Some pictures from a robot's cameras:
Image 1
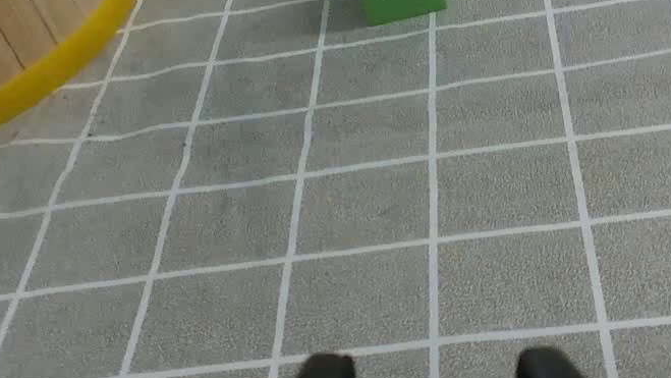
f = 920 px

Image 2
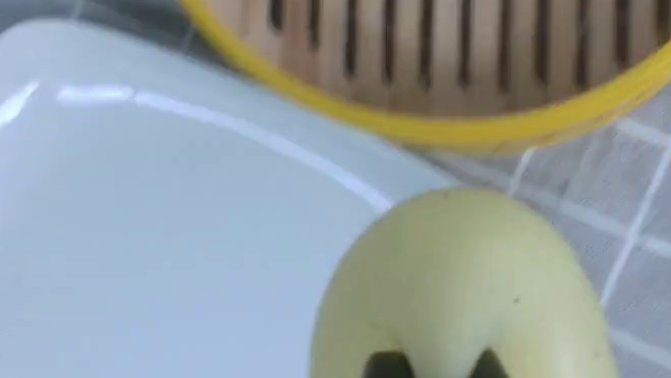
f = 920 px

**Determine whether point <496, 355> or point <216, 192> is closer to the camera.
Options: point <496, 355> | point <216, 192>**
point <496, 355>

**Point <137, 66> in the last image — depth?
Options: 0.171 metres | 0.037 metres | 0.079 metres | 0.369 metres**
0.369 metres

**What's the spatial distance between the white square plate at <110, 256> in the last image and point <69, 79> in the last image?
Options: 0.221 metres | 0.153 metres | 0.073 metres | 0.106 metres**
0.073 metres

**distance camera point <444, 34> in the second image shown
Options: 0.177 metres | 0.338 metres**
0.338 metres

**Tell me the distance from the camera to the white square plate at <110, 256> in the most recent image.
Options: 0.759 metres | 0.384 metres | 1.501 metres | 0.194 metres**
0.384 metres

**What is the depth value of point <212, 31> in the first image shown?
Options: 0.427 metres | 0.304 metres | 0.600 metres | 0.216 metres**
0.427 metres

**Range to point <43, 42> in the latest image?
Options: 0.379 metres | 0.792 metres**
0.379 metres

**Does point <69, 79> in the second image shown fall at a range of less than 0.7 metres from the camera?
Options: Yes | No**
Yes

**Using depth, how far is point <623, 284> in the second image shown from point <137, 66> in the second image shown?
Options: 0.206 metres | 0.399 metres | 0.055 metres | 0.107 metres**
0.206 metres

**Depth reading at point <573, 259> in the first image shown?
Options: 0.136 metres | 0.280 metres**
0.280 metres

